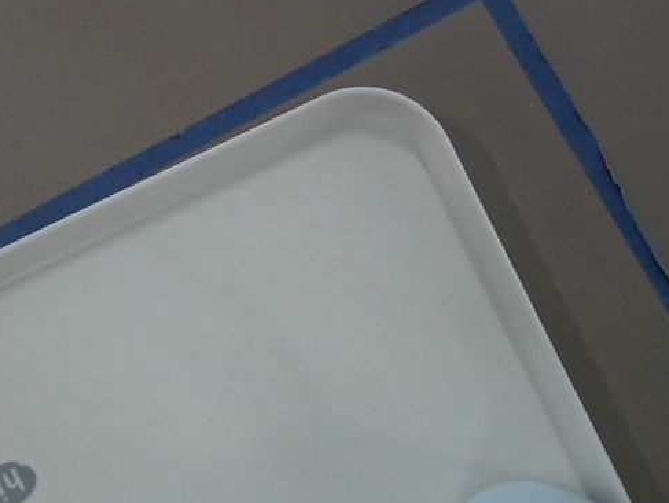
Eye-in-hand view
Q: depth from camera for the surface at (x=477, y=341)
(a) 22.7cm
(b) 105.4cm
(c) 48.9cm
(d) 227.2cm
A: a
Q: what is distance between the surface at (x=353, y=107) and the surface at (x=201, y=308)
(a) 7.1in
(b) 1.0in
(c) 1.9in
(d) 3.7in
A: d
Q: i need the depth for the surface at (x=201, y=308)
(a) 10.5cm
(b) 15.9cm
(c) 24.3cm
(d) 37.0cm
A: c
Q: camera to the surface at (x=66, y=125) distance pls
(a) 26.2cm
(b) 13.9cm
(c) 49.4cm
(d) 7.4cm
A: a
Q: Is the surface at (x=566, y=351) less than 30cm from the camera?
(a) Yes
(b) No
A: a
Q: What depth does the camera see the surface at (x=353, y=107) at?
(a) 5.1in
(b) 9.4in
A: b
